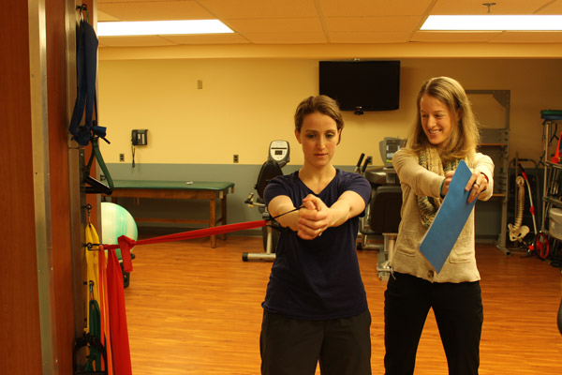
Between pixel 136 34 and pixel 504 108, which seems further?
pixel 504 108

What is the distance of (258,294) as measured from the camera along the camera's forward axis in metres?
4.52

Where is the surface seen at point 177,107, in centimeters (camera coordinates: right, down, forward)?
(-144, -112, 711)

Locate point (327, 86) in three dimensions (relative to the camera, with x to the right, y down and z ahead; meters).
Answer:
(0.60, -1.31, 6.62)

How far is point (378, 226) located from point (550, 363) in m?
1.89

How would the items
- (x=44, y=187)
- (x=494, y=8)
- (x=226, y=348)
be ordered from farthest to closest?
(x=494, y=8)
(x=226, y=348)
(x=44, y=187)

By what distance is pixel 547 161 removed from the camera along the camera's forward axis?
19.2 ft

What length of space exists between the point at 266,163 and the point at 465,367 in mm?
4110

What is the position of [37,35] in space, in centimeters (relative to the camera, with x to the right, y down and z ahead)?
(-81, -51, 170)

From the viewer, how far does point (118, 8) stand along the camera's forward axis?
14.1 ft

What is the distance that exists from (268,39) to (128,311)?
319 cm

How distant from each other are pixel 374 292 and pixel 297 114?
327cm

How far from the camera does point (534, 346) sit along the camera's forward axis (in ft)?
11.3

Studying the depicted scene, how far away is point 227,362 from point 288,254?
190 centimetres

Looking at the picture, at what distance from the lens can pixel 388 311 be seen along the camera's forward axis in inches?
72.1

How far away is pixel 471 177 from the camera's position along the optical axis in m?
1.59

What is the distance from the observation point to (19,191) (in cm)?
177

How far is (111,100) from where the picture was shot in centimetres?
723

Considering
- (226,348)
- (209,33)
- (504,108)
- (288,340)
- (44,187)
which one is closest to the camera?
(288,340)

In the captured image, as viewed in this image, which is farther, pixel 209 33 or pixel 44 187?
pixel 209 33

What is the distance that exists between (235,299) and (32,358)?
8.57 feet

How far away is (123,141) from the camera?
7.27m

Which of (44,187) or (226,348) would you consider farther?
(226,348)
